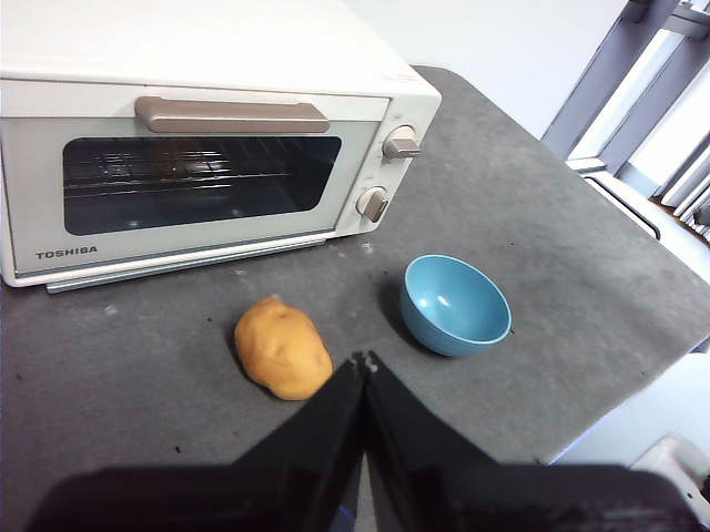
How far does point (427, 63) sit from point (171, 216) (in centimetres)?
89.1

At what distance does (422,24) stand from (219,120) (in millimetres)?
849

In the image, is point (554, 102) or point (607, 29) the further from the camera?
point (554, 102)

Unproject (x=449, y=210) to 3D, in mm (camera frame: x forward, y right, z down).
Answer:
(737, 127, -83)

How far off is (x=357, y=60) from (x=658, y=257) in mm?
688

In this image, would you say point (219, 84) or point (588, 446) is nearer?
point (219, 84)

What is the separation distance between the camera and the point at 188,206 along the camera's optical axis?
1.363 ft

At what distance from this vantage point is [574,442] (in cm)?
50.8

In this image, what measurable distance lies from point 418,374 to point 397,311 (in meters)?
0.078

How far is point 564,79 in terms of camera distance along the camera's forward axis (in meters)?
1.526

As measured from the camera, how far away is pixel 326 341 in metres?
0.484

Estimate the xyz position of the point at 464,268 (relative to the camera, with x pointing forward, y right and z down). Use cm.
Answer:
(55.8, 11.2, 0.3)

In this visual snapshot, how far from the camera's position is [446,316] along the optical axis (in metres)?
0.556

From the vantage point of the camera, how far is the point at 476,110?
3.473 ft

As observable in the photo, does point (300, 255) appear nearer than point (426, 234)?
Yes

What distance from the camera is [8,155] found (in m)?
0.305

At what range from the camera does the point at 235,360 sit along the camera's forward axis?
433mm

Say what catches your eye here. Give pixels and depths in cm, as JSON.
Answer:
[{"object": "potato", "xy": [283, 347], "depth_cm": 39.6}, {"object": "bowl", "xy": [455, 305], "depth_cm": 56.0}]
